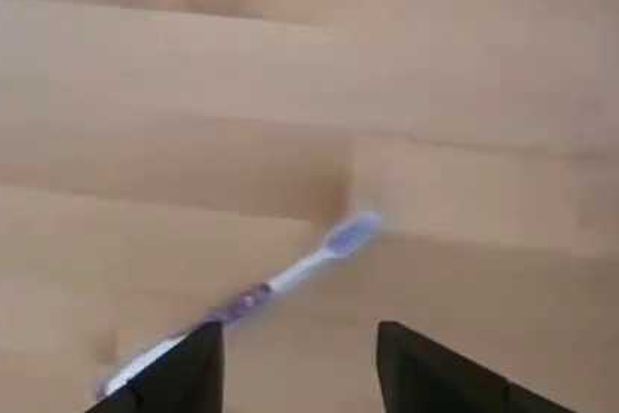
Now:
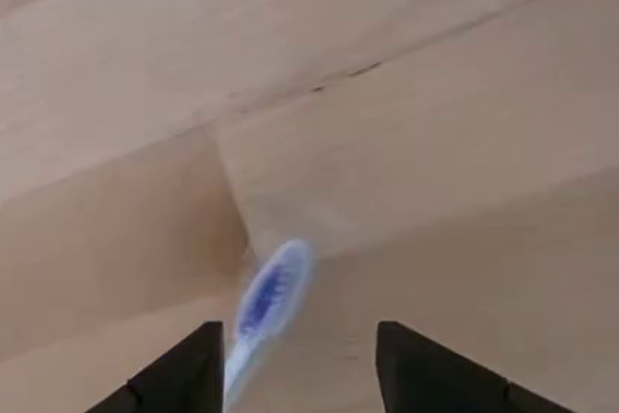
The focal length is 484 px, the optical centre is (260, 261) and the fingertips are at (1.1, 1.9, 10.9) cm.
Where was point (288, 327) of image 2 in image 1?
[350, 257]
